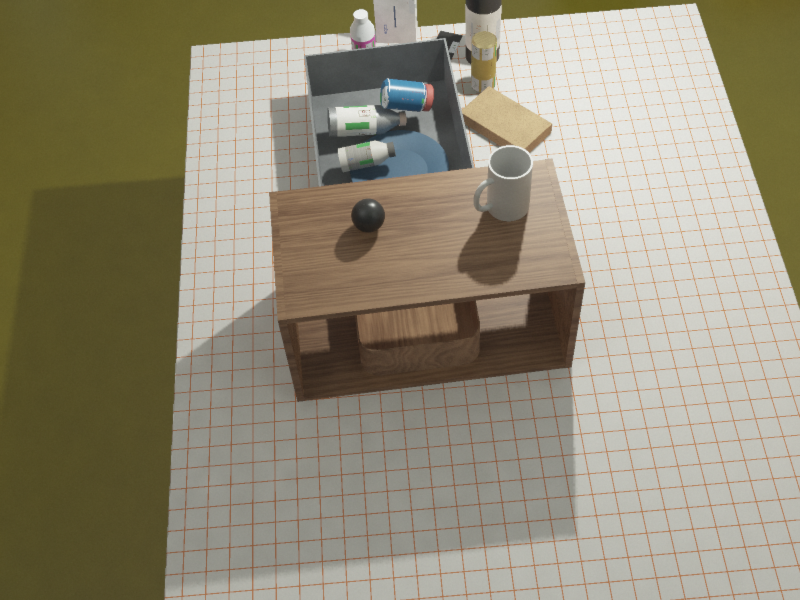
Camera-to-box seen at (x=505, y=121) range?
I'd estimate 231cm.

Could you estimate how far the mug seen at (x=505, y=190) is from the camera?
Looks like 179cm.

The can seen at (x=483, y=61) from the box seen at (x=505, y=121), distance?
Just about 14cm.

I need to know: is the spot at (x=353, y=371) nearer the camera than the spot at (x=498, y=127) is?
yes

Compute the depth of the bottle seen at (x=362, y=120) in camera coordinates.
Roughly 227cm from the viewpoint.

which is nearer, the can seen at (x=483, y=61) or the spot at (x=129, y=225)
It looks like the can seen at (x=483, y=61) is nearer.

